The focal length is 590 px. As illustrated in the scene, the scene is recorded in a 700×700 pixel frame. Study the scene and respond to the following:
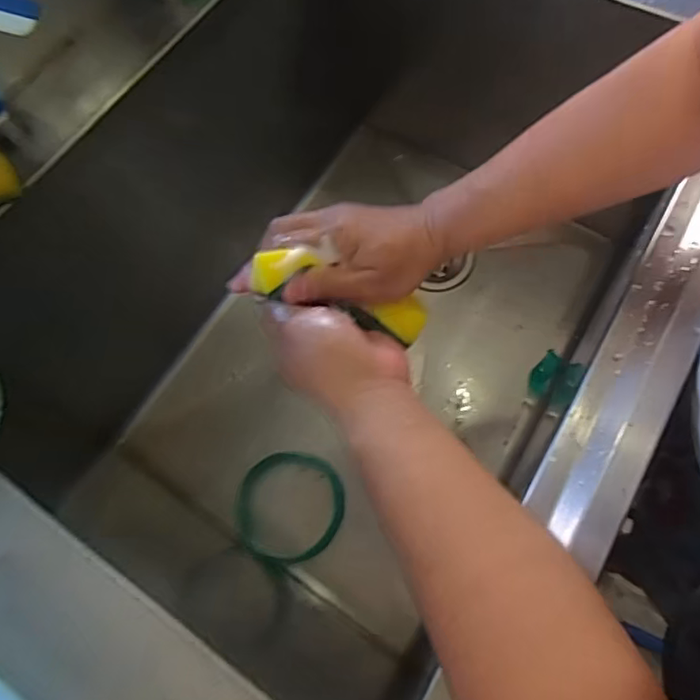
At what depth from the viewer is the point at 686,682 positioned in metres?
0.28

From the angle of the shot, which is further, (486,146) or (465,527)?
(486,146)

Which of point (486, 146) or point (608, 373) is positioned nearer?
point (608, 373)

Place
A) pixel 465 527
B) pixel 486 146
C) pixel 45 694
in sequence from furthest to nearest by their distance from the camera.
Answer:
1. pixel 486 146
2. pixel 45 694
3. pixel 465 527

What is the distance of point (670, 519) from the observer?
1.724 ft

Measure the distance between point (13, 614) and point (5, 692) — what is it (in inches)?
1.53

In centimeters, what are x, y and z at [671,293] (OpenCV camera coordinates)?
(22.3, -3.9, 38.9)

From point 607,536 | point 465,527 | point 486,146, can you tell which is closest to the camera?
point 465,527

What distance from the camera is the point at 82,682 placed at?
0.38 meters

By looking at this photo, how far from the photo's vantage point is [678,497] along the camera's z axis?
52.1 centimetres

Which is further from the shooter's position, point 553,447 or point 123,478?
point 123,478

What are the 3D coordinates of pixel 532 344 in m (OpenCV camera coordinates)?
(0.264, -0.011, 0.831)

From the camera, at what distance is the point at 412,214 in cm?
40.9

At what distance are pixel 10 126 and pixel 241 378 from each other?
1.369ft

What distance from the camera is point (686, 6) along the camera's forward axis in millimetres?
467

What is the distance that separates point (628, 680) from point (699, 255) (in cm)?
26.9

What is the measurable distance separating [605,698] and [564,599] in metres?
0.04

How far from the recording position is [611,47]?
20.64 inches

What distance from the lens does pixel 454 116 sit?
2.532 feet

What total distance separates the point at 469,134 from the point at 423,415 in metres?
0.55

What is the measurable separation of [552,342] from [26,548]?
652mm

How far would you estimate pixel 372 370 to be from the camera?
0.38 m

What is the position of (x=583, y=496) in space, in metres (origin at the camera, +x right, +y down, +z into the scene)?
(0.142, 0.086, 0.360)
